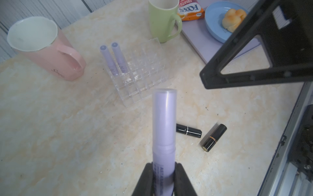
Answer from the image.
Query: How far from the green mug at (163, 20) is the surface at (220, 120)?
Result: about 29.3 centimetres
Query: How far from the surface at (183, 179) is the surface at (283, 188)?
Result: about 36.3 centimetres
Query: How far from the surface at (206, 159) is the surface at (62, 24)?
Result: about 57.2 centimetres
